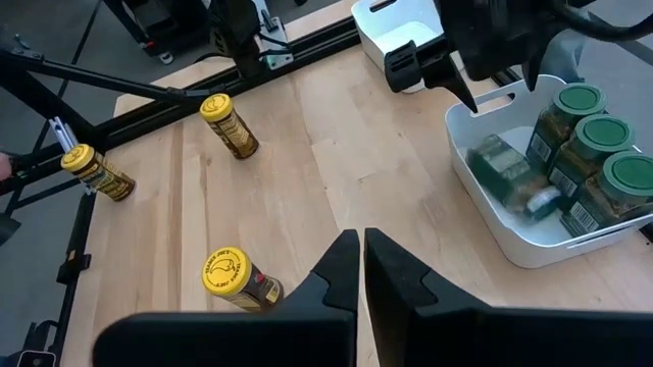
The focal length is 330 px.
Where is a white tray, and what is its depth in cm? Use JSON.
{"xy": [532, 250], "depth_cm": 30.6}
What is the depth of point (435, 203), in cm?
42.1
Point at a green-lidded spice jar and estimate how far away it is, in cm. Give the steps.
Pixel: (615, 193)
Edges: (601, 172), (618, 222)
Apparent size = √((618 − 601)² + (222 − 172)²) = 53 px
Actual size ≈ 4.7 cm
Depth = focal length × actual size ÷ apparent size = 330 × 4.7 ÷ 53 = 29.3 cm
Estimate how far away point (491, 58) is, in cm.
24.1
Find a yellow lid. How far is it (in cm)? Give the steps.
Pixel: (228, 268)
Edges: (208, 290), (244, 253)
Apparent size = √((244 − 208)² + (290 − 253)²) = 52 px
Actual size ≈ 4.8 cm
Depth = focal length × actual size ÷ apparent size = 330 × 4.8 ÷ 52 = 30.5 cm
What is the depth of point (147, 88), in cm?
61.7
